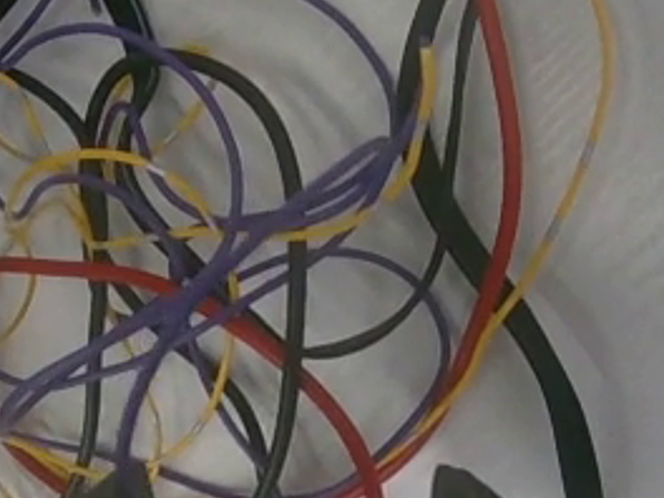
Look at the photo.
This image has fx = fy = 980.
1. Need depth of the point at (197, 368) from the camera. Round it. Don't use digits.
Twenty-one centimetres.
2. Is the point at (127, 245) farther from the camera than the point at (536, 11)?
Yes.
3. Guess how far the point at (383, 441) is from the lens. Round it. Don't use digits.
Twenty centimetres.
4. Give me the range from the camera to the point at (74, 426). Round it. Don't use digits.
Twenty-three centimetres.
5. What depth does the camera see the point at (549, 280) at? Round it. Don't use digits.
Nineteen centimetres.
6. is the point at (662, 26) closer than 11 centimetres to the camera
No.
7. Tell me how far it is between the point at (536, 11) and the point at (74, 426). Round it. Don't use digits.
Fourteen centimetres.
